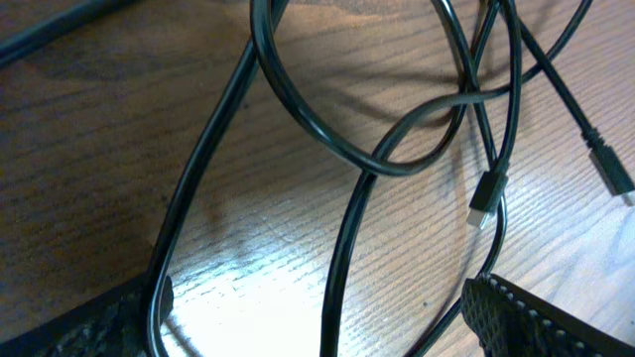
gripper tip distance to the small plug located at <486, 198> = 10 cm
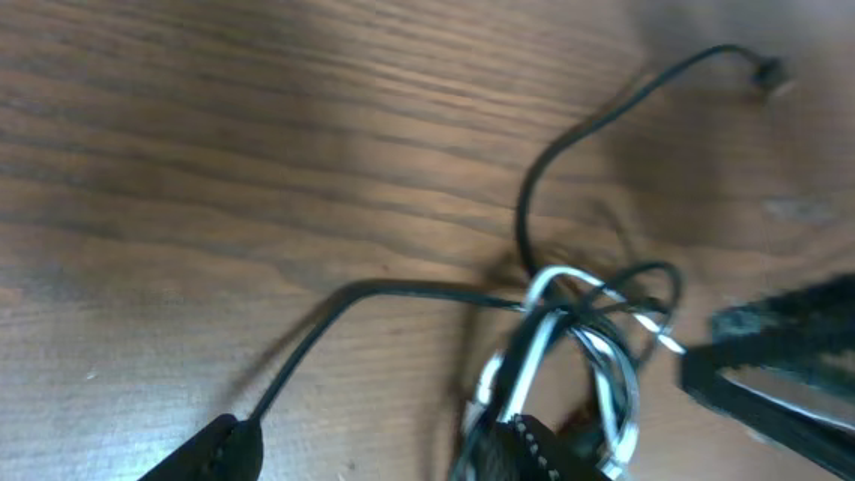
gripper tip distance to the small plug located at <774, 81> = 38 cm
